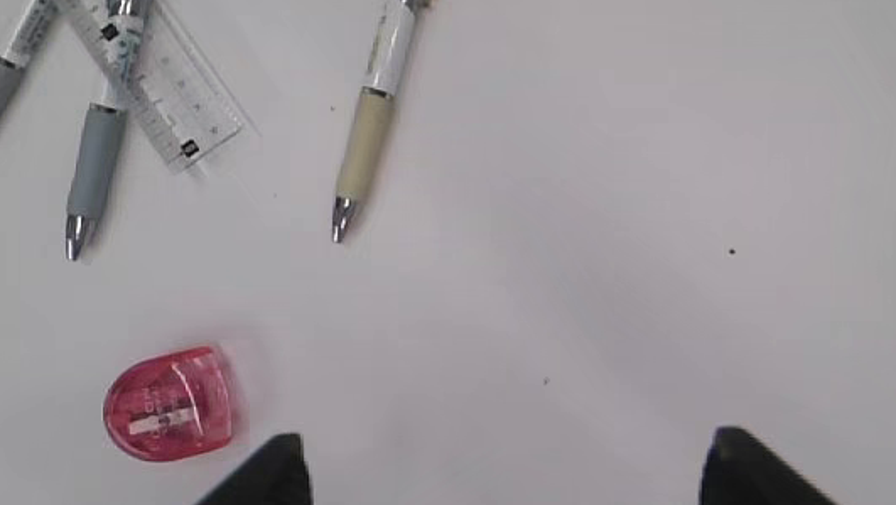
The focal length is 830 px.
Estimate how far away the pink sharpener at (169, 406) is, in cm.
28.5
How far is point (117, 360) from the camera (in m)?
0.30
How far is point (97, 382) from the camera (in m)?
0.30
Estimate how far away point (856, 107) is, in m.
0.29
